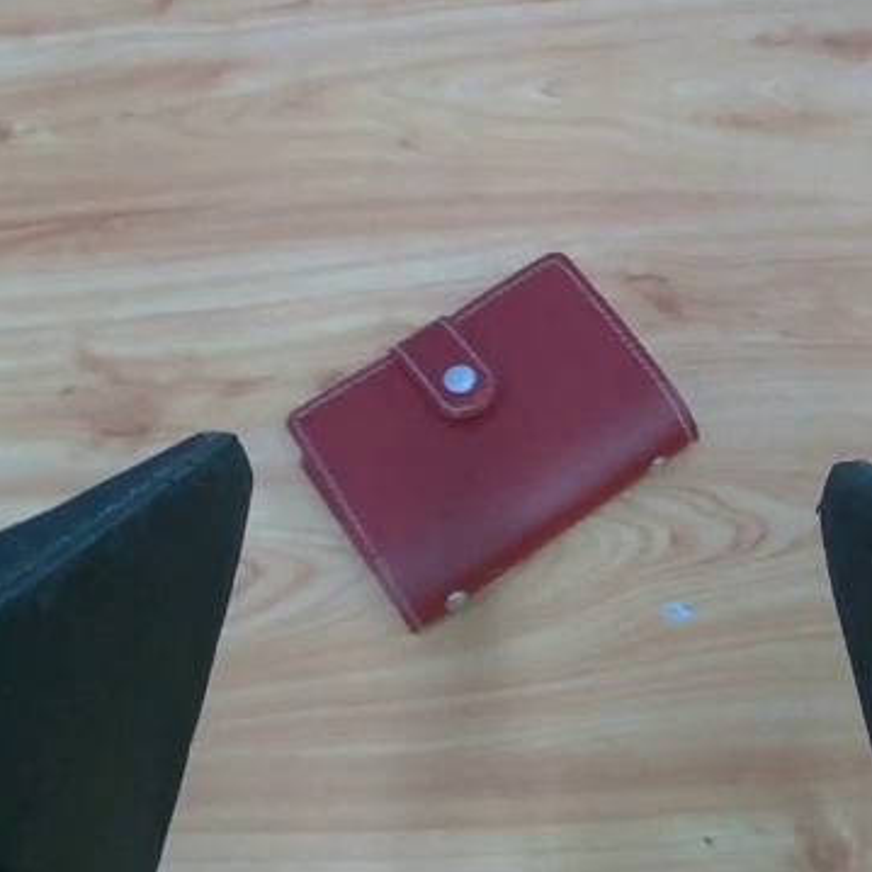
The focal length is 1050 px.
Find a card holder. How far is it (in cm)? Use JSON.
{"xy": [513, 414], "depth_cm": 31.6}
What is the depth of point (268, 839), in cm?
28.8
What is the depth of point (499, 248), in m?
0.37
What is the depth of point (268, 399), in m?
0.35
